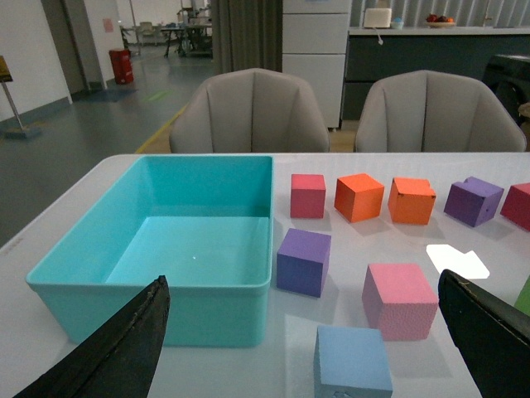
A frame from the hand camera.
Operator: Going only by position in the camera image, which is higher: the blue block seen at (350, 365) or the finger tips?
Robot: the finger tips
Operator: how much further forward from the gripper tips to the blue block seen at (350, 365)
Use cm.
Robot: 9.6 cm
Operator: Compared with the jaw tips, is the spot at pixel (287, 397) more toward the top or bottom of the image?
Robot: bottom
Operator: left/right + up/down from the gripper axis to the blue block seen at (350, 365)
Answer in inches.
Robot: right by 2.5 in, down by 7.4 in
